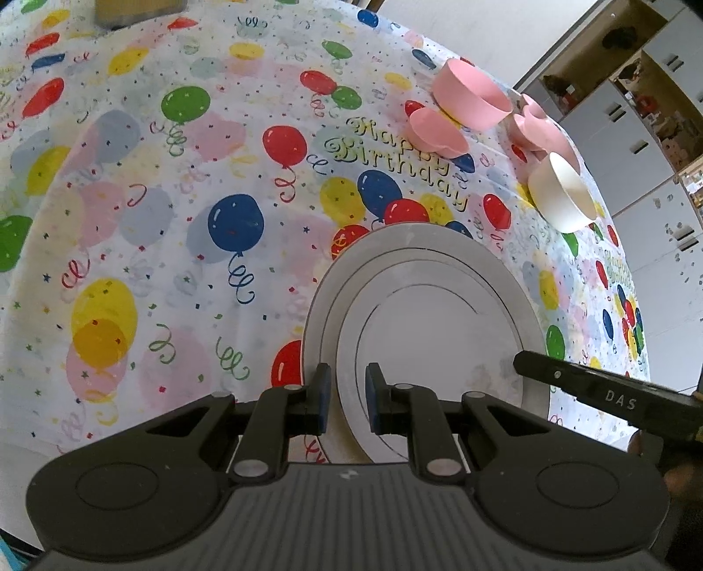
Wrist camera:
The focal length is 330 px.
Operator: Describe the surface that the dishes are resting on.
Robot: They are on a table covered with a white tablecloth printed with colorful balloons.
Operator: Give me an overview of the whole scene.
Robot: A black gripper is positioned over a stack of white plates on a table with a festive balloon-print cloth. Several pink dishes and a cream-colored bowl or cup sit toward the far edge. White cabinets and open shelves stand in the background on the right.
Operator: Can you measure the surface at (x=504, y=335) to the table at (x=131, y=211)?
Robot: I get 0.278m.
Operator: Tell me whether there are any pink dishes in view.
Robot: Yes, there are pink dishes in view.
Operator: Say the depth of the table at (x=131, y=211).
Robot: Approximately 0.183m.
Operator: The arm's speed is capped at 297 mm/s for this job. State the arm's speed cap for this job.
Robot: 297 mm/s
